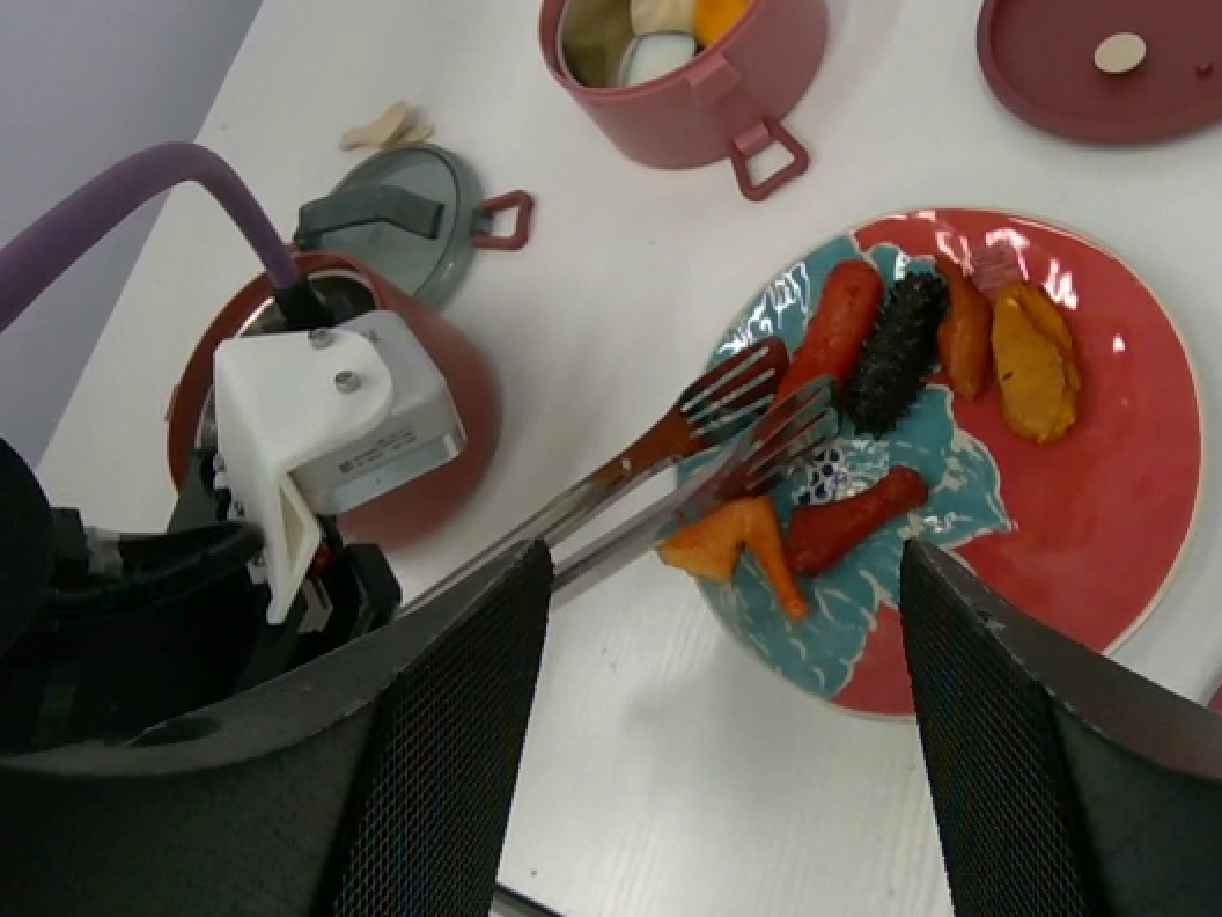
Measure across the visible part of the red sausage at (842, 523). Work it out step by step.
Actual span ≈ 6.0 cm
Edge pixels: (790, 550), (924, 483)
Span in the image = sqrt((924 - 790)^2 + (550 - 483)^2) = 150 px
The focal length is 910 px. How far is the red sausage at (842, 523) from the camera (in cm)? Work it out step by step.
Depth = focal length * actual span / span in the image = 910 * 6.0 / 150 = 36.4 cm
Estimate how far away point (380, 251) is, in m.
0.557
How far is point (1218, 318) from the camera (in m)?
0.355
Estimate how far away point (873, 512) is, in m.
0.363
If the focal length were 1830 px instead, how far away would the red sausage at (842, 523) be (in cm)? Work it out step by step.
Depth = focal length * actual span / span in the image = 1830 * 6.0 / 150 = 73.2 cm
